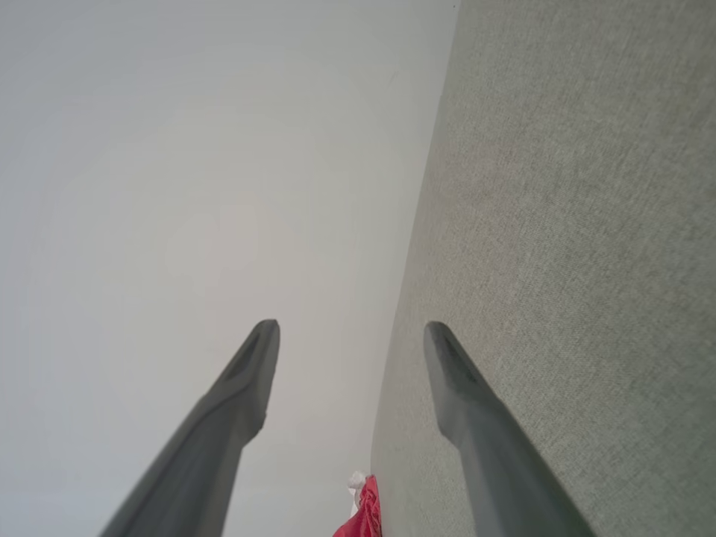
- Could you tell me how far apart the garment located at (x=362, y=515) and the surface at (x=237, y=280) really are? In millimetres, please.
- Best guess: 417 mm.
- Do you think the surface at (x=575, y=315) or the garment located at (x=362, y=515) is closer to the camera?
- The surface at (x=575, y=315) is in front.
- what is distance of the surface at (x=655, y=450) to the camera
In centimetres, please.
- 12.3 cm from the camera.
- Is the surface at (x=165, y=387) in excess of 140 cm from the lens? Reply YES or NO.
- NO
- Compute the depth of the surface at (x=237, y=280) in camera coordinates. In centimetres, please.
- Approximately 62.6 cm.
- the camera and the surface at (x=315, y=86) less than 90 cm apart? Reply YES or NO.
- YES
